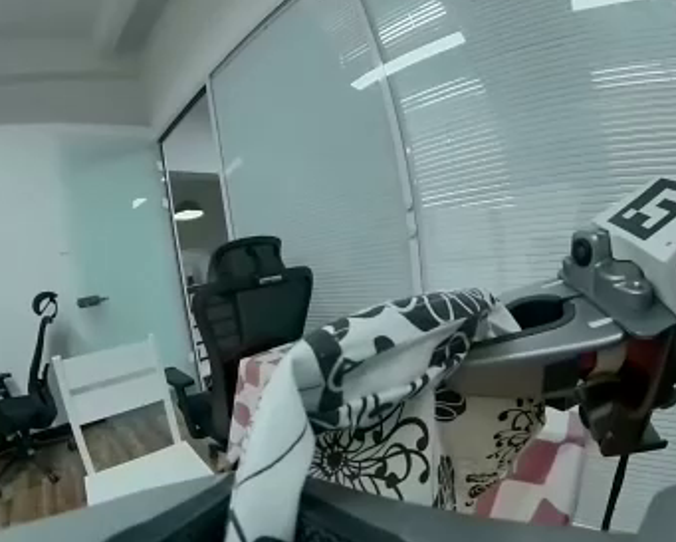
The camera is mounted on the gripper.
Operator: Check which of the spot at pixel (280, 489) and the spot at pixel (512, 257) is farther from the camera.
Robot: The spot at pixel (512, 257).
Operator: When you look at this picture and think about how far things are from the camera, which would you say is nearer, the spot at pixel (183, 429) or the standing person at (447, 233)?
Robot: I can't find the standing person in this picture.
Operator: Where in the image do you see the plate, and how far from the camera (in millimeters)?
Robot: I don't see a plate.
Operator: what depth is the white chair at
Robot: 1659 mm.
